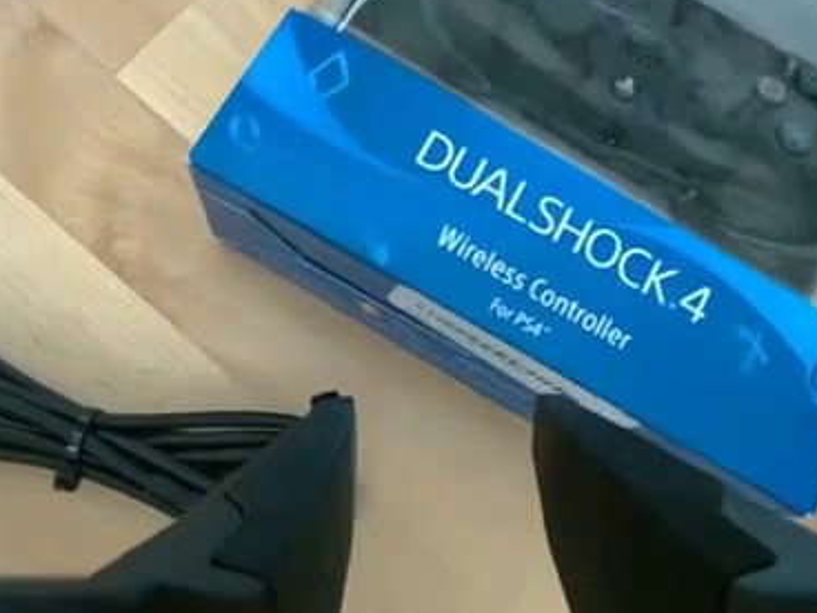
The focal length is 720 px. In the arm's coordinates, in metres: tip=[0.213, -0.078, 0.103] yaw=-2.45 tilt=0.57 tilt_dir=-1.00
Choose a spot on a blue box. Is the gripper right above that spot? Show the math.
Blue box: pixel (565, 269)
Spot straight below the gripper: (386, 453)
Error right in the picture ≈ 0.037 m
Error up in the picture ≈ 0.042 m
Picture right, in the arm's axes = (cos(yaw), sin(yaw)) = (cos(-2.45), sin(-2.45)) = (-0.770, -0.638)
Picture up, in the arm's axes = (-sin(yaw), cos(yaw)) = (0.638, -0.770)
Move = error right × picture right + error up × picture up = 0.037 × (-0.770, -0.638) + 0.042 × (0.638, -0.770) = (-0.002, -0.056) m
Goal = tip + move = (0.213, -0.078) + (-0.002, -0.056) = (0.211, -0.134) m
Length of the move = √((-0.002)² + (-0.056)²) = 0.056 m
Lined up (within 0.02 m)? 0.056 ≥ 0.02, so no
